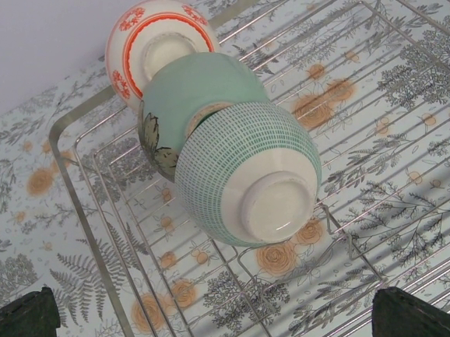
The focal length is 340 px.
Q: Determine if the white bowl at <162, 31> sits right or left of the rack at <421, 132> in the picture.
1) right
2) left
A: 2) left
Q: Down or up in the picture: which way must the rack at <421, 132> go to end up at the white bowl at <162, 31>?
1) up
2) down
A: 1) up
